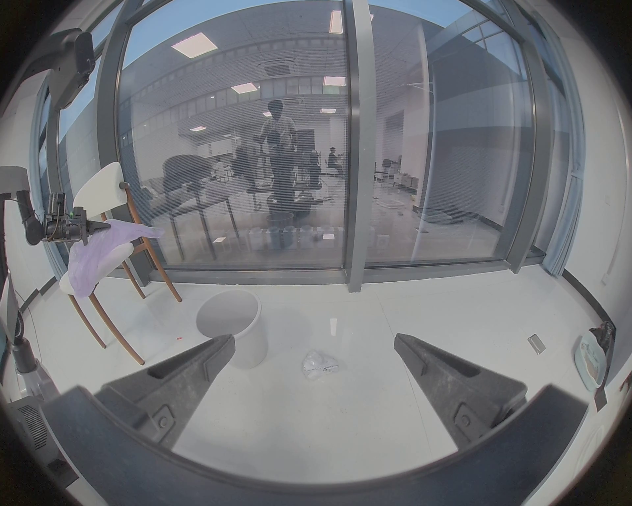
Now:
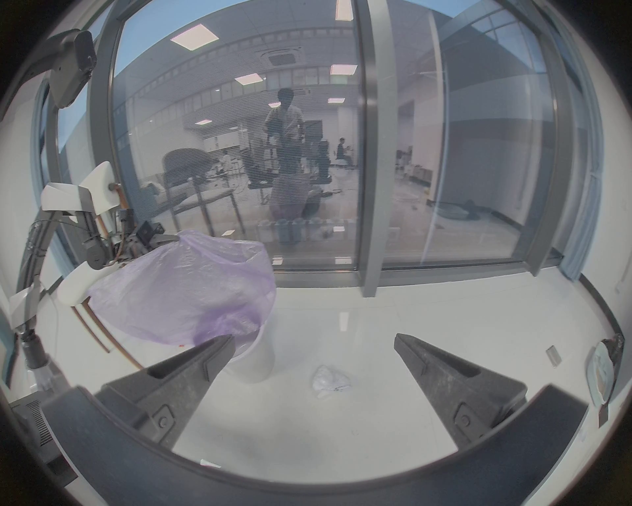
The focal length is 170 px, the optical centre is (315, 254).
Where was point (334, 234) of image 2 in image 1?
[324, 240]
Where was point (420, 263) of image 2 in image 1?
[403, 263]
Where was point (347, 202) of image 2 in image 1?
[337, 210]
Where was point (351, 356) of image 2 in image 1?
[342, 345]
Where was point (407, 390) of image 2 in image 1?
[393, 373]
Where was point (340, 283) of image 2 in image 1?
[330, 282]
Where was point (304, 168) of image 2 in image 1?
[296, 176]
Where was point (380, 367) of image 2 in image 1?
[368, 354]
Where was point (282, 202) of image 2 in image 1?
[278, 209]
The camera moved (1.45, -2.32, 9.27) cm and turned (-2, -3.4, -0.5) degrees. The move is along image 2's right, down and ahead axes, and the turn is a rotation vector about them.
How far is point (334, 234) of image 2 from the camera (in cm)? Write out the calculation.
Match in image 1: (324, 240)
Lens distortion: small
Without the rotation = (324, 240) rotated by (2, 3.4, 0.5) degrees = (334, 234)
Shift in x = 334 - 334 = 0 px, too small to triangulate
Depth ≈ 81.7 cm
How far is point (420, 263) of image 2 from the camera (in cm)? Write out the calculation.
Match in image 1: (403, 263)
Lens distortion: too large to triangulate
Depth ≈ 90.2 cm
